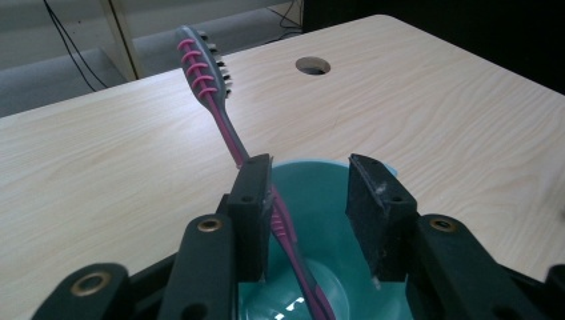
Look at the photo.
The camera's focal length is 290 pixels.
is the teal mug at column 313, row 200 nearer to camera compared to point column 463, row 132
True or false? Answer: true
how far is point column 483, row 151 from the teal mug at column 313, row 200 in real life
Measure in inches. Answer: approximately 9.6 inches
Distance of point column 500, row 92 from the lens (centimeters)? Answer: approximately 38.8 centimeters
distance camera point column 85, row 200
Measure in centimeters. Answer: approximately 23.6 centimeters
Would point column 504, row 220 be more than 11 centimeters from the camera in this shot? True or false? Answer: true
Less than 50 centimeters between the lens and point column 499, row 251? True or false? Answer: true
